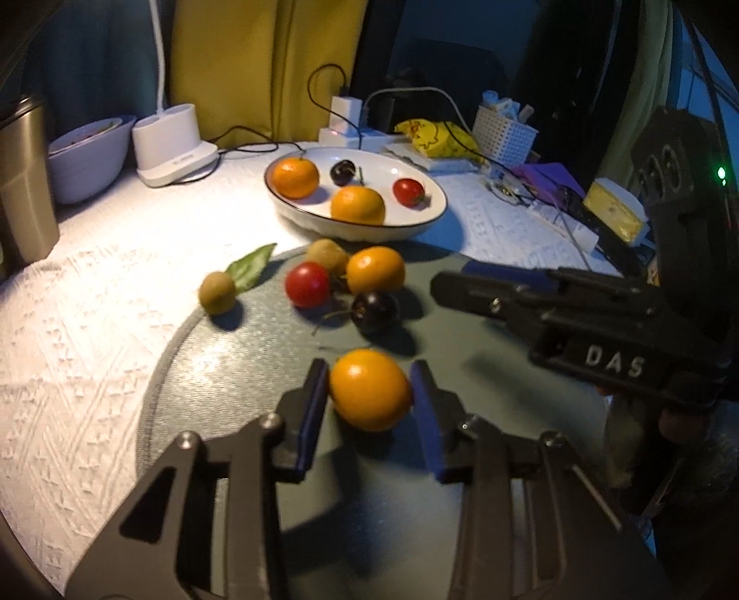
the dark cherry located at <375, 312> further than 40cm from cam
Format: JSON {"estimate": false}
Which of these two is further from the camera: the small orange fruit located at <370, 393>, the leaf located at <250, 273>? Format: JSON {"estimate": "leaf"}
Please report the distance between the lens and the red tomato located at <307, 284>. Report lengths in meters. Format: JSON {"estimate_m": 0.153}
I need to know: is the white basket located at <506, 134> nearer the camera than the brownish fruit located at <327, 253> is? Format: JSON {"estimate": false}
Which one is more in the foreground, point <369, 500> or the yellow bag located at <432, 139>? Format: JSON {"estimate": "point <369, 500>"}
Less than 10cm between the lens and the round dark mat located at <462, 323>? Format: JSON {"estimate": false}
